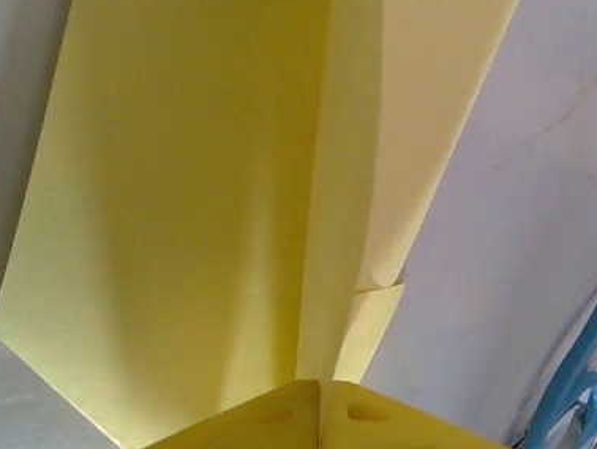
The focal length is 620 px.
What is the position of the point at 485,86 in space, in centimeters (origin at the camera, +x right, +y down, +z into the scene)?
(4.3, -3.2, 14.2)

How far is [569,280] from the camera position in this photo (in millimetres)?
250

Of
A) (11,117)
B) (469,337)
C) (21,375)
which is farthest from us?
(469,337)

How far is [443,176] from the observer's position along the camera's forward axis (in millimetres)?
148

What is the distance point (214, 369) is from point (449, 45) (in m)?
0.077

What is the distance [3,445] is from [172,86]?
0.212 feet

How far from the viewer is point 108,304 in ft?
0.321

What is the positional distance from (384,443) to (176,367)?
5.1cm

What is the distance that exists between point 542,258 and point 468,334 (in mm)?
40

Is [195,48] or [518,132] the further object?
[518,132]

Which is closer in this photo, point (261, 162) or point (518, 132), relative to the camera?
point (261, 162)

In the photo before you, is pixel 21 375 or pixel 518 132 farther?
pixel 518 132

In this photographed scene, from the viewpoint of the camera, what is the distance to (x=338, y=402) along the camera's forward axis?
83mm

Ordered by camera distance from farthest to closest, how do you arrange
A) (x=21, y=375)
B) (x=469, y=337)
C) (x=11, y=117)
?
(x=469, y=337) > (x=21, y=375) > (x=11, y=117)

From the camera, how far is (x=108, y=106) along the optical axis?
8.3 centimetres

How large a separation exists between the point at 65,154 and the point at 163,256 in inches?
0.96

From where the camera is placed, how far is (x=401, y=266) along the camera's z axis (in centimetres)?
15.6

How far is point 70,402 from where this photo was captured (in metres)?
0.107

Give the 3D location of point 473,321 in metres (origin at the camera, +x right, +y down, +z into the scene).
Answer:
(0.057, 0.032, 0.205)

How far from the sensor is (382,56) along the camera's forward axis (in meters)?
0.110

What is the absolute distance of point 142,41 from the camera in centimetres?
8.1

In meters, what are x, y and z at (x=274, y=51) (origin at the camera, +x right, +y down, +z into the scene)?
(-0.004, -0.027, 0.095)

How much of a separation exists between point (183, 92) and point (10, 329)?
4.3 cm
